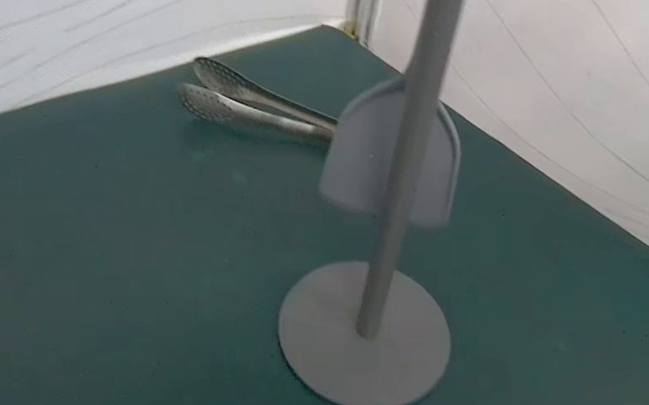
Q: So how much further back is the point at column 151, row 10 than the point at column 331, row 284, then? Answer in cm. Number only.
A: 16.5
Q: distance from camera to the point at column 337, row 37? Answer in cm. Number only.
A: 77.9
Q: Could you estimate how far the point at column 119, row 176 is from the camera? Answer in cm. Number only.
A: 54.3
